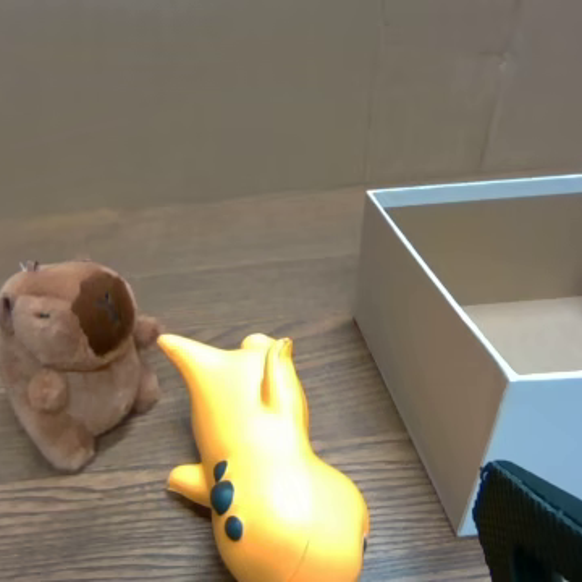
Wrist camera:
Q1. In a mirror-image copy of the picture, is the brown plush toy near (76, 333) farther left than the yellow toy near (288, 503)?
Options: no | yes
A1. no

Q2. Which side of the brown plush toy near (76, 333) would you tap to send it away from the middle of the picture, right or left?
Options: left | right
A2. right

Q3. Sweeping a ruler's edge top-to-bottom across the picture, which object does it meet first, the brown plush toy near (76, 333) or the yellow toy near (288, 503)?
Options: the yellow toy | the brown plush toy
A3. the brown plush toy

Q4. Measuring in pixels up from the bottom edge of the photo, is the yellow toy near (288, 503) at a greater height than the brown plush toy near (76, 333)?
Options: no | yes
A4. no

